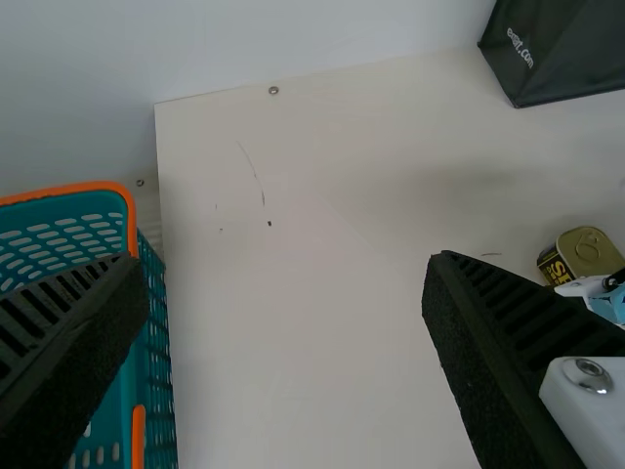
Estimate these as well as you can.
Quick one: depth of pixel x=544, y=222? Roughly is fine. Answer: About 44 cm.
Need to know the nearer one: pixel x=103, y=340 or pixel x=282, y=295. Answer: Pixel x=103, y=340.
What's the distance to the gold tin near x=587, y=250 from the camera position? Roughly is fine. Answer: About 37 cm.
I need to know: is pixel x=474, y=216 nearer the camera than pixel x=397, y=429 is? True or false? Answer: False.
Pixel x=383, y=143 — depth? Roughly is fine. Answer: About 50 cm.
Guess how far pixel x=197, y=48 is from the lens. Roughly is fine. Answer: About 48 cm.
